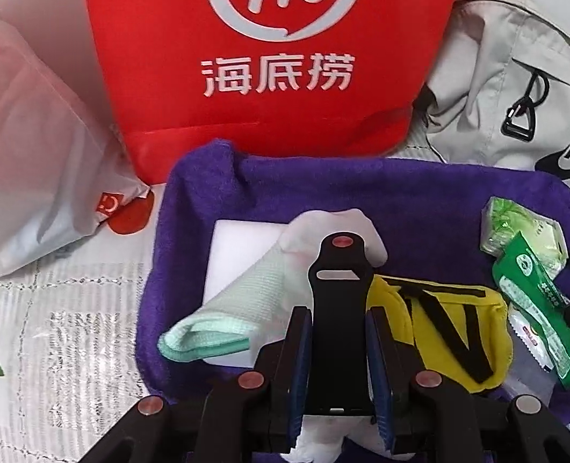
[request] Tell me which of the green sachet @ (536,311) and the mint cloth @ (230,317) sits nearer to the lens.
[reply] the mint cloth
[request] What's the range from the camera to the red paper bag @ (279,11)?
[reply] 15.4 cm
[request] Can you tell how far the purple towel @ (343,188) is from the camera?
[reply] 23.0 cm
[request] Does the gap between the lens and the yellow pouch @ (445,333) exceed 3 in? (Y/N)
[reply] Y
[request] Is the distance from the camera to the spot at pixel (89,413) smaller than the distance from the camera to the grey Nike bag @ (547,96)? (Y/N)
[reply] Y
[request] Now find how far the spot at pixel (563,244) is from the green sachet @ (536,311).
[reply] 7.0 cm
